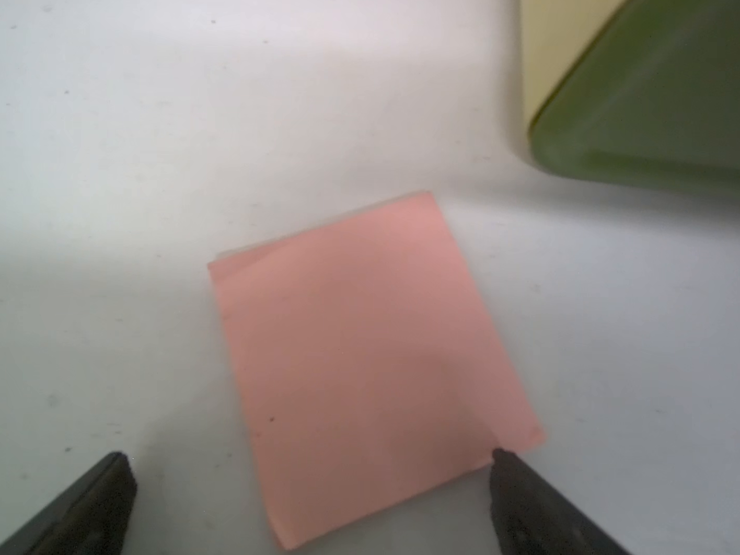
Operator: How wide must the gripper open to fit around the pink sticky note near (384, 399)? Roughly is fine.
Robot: I'd put it at 8 centimetres.
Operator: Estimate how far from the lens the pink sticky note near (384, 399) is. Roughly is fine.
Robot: Roughly 10 centimetres.
